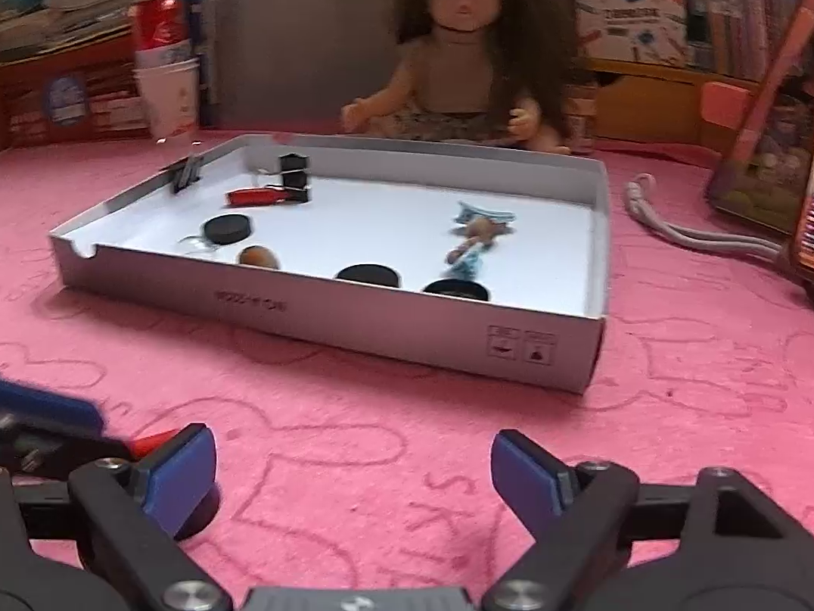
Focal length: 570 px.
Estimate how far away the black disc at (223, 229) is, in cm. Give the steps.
Real span ≈ 3.2 cm
Edge pixels: (203, 234), (251, 224)
Apparent span = √((251 - 203)² + (234 - 224)²) = 49 px
Distance from the camera = focal length × real span / apparent span = 570 × 3.2 / 49 = 37.2 cm
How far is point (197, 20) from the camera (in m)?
0.622
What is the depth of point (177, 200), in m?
0.412
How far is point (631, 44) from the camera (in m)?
0.493
